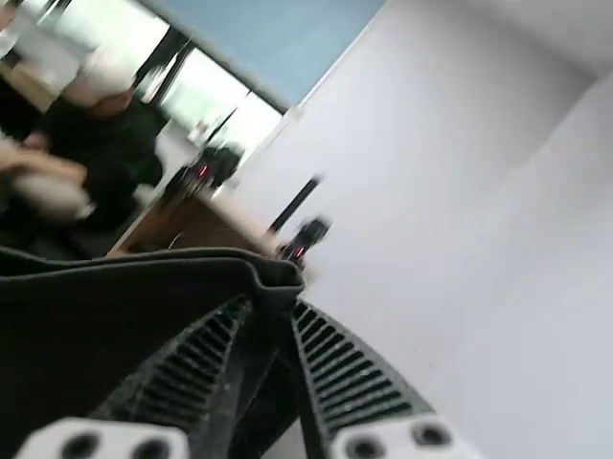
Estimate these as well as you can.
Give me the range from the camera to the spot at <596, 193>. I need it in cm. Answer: approximately 147.8 centimetres
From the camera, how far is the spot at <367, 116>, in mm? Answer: approximately 2042 millimetres
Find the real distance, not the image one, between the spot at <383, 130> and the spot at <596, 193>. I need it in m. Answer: approximately 0.884 metres
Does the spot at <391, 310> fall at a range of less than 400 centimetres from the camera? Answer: yes
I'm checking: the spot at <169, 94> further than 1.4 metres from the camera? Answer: yes
